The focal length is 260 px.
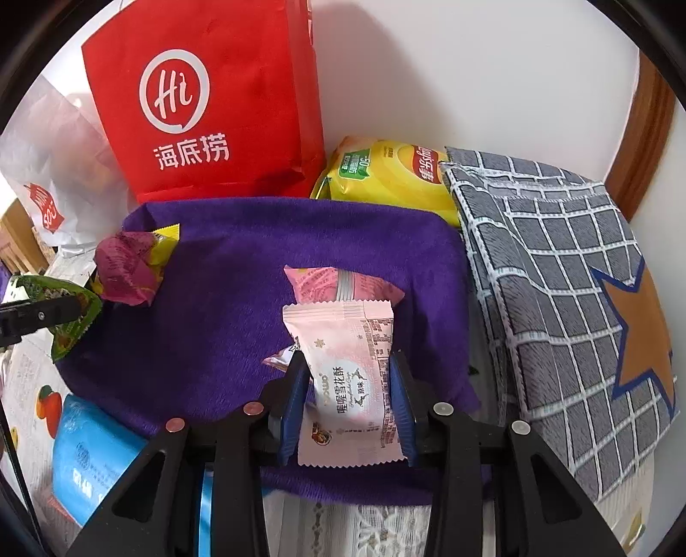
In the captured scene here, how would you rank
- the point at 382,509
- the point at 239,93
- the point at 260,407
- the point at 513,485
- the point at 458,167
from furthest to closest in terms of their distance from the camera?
the point at 458,167 → the point at 239,93 → the point at 382,509 → the point at 260,407 → the point at 513,485

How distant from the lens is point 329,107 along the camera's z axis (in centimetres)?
25.5

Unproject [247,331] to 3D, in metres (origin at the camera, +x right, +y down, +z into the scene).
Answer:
(-0.072, 0.029, 0.178)

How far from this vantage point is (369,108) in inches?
9.98

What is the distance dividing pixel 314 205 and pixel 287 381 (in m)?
0.163

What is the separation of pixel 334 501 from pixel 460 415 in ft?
0.244

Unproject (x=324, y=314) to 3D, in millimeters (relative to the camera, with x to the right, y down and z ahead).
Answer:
(-10, 10, 114)

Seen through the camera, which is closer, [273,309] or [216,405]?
[216,405]

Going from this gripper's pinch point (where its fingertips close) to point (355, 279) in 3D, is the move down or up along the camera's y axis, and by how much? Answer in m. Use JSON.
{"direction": "up", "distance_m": 0.044}

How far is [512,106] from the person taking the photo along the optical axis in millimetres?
219

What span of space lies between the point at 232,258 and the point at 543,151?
412 millimetres

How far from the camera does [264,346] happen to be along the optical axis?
0.563ft

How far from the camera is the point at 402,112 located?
0.254 m

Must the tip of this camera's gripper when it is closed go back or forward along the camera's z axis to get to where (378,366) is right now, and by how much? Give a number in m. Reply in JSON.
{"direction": "back", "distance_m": 0.025}

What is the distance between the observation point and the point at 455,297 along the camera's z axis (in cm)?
15.4

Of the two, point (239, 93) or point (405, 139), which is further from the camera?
point (405, 139)

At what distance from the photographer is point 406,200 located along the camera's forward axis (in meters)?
0.221

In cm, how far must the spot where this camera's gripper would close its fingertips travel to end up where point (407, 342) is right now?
5.2

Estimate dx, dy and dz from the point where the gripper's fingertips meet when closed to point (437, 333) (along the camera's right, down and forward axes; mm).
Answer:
(51, -12, 17)

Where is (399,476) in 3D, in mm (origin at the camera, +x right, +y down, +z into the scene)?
(25, 90, 104)

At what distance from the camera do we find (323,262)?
0.211 metres

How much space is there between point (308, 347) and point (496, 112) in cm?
33.8

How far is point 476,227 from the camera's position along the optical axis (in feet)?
0.528

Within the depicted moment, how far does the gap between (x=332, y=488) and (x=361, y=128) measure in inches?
13.32

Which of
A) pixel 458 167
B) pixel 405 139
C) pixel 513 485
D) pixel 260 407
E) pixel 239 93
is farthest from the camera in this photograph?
pixel 405 139

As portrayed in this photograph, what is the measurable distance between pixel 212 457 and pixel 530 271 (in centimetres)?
21.8

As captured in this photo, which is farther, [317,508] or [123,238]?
[123,238]
